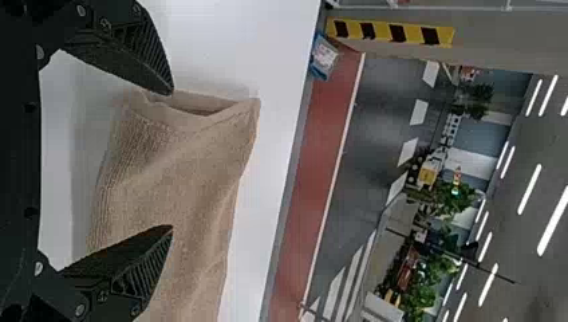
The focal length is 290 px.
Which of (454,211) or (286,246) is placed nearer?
(286,246)

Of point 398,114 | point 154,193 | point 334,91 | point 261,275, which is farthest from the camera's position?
point 398,114

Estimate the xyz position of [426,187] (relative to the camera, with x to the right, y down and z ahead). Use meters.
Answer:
(4.037, 0.778, 8.187)

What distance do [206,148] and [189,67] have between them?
7.9cm

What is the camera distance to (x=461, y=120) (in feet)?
41.619

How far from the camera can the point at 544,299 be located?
426.4 centimetres

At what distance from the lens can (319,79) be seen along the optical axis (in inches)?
80.41

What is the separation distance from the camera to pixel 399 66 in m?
4.076

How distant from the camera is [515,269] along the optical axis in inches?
230.95

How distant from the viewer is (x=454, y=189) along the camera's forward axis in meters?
8.165

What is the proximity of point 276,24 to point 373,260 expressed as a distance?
7365 millimetres

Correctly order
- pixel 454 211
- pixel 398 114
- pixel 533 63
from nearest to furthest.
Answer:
pixel 533 63
pixel 398 114
pixel 454 211

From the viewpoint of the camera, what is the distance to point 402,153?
6394 millimetres

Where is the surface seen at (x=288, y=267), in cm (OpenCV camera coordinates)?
(4.3, 104.1, 279.5)

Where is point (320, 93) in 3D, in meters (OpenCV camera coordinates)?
(0.289, -0.524, 2.293)

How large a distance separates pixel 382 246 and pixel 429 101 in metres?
3.893

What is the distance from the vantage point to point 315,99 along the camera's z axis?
7.376 feet

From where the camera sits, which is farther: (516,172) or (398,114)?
(516,172)

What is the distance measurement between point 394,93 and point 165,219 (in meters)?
4.474

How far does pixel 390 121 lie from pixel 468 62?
2.570 meters

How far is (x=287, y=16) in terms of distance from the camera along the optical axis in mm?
350

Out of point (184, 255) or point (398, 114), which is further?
point (398, 114)

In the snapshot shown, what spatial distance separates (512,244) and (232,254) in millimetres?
8346
